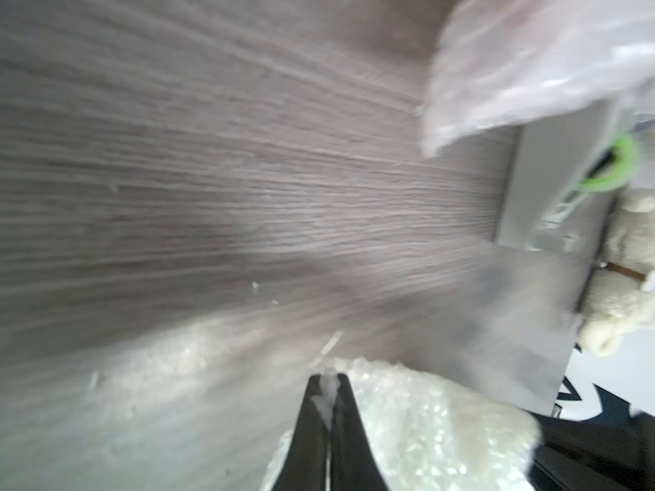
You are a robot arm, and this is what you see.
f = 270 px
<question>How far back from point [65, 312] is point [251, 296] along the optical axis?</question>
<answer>34 millimetres behind.</answer>
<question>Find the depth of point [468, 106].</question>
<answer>Around 77 millimetres.</answer>
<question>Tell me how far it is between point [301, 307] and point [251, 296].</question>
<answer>Estimated: 26 millimetres.</answer>
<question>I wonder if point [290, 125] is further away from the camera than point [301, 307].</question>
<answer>No.</answer>
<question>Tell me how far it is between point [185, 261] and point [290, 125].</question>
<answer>That's roughly 56 millimetres.</answer>
